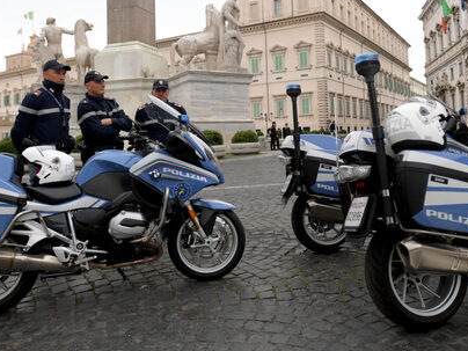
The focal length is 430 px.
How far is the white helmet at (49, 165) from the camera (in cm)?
319.5
